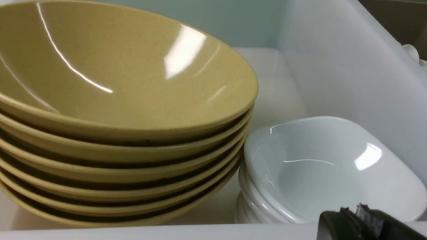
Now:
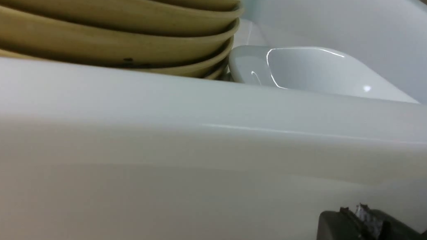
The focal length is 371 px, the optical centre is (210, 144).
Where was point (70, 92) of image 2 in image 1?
out of view
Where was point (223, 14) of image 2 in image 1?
[233, 127]
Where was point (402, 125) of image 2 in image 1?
out of view
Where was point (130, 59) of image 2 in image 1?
[164, 178]
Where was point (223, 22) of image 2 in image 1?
[235, 130]
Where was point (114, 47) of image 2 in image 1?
[151, 175]
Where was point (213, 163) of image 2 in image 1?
out of view
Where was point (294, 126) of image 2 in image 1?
out of view
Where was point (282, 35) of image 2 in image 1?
[305, 70]
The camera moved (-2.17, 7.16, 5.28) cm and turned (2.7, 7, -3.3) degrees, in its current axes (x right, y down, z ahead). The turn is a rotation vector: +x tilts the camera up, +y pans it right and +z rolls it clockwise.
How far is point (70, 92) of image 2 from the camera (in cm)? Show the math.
Match in image 1: out of view, so can't triangulate
Depth by eye ≈ 11.0 cm
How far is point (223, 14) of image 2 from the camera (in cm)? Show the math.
Match in image 1: (233, 127)
Lens distortion: small
Without the rotation = (233, 127) rotated by (-2.7, -7, 3.3) degrees = (188, 145)
Shift in y = 145 − 14 = 131 px
Pixels from centre = 145 − 144 = 1 px
Depth = (focal length × move down − pixels from centre × move ahead) ÷ shift = (371 × 7.16 − 1 × 5.28) ÷ 131 = (2656.36 − 5.28) ÷ 131 = 2651.08 ÷ 131 = 20.2 cm
